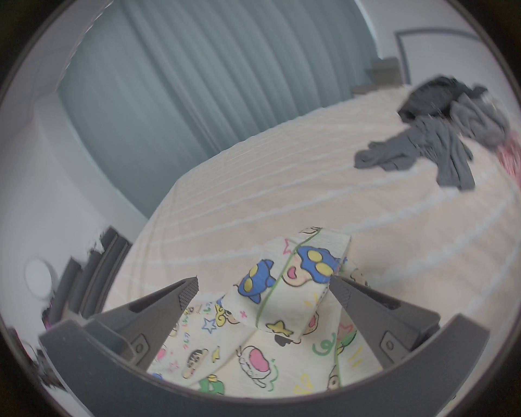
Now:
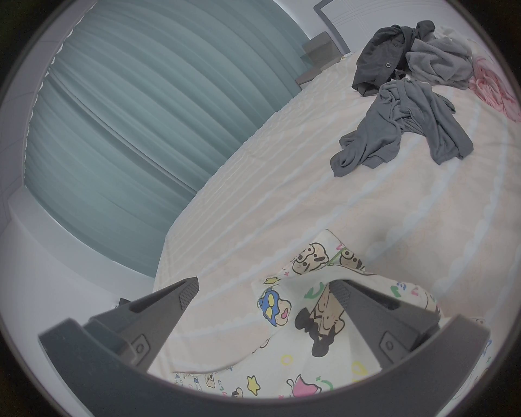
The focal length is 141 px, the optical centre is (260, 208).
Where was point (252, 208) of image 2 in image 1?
[274, 172]
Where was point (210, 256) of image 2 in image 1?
[220, 200]
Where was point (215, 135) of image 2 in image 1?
[257, 107]
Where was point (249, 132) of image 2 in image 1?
[289, 115]
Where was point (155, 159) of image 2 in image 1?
[194, 107]
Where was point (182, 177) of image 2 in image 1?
[211, 133]
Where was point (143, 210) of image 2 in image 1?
[163, 151]
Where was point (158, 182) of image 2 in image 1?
[188, 130]
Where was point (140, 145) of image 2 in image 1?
[184, 90]
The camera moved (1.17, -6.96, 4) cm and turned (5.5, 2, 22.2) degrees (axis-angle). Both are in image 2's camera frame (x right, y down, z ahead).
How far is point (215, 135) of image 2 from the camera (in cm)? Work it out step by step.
Same point in image 1: (257, 107)
Lens distortion: too large to triangulate
Depth: about 101.9 cm
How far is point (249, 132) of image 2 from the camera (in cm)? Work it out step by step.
Same point in image 1: (289, 115)
Lens distortion: too large to triangulate
Depth: about 107.7 cm
